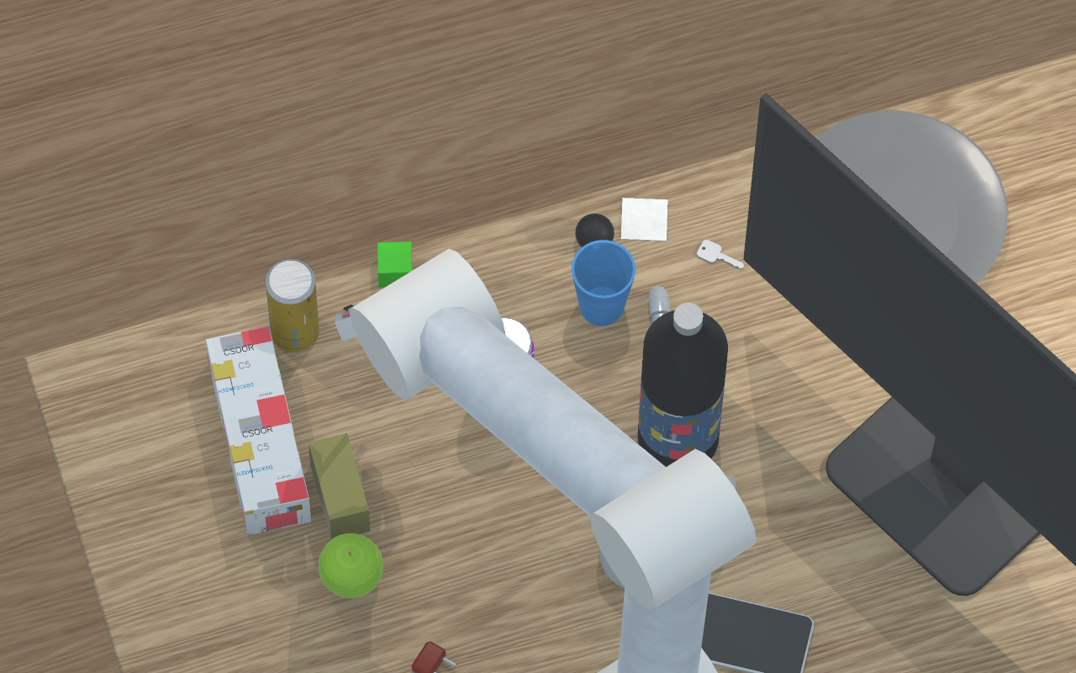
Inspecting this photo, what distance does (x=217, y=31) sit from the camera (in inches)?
250.05

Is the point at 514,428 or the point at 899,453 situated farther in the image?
the point at 899,453

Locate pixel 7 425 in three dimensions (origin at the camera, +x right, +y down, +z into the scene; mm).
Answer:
(-646, 108, 6125)

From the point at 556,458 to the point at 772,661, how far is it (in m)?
0.620

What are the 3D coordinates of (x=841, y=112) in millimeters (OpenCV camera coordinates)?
(382, -282, 6311)

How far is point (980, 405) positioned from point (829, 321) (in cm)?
24.0

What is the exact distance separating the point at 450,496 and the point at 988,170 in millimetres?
703

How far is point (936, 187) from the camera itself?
5536 mm

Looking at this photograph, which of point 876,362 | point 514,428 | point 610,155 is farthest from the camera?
point 610,155

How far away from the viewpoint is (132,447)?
5.404 m

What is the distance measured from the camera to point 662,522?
4648mm

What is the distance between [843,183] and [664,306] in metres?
0.478

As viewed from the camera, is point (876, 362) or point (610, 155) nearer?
point (876, 362)

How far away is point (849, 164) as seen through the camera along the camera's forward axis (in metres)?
5.544

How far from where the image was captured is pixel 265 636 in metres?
5.315

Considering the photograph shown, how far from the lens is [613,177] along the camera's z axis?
627.1 centimetres

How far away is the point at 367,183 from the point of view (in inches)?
246.62

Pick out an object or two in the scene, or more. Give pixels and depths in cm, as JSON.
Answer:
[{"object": "ball", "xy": [593, 229], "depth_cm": 546.9}, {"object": "cup", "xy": [603, 280], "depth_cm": 547.1}]
